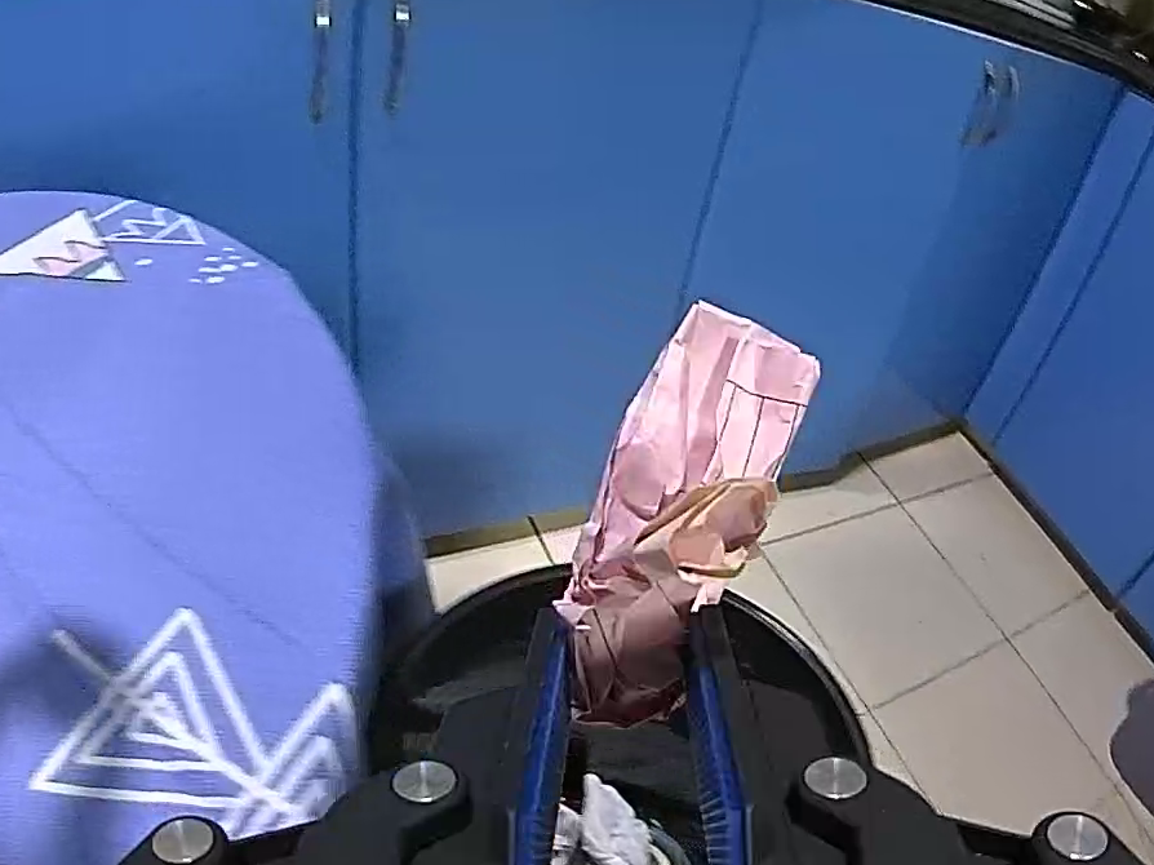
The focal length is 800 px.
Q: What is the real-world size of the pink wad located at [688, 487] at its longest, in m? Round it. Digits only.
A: 0.08
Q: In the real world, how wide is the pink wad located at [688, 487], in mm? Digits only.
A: 28
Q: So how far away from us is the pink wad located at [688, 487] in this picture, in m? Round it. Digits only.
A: 0.14
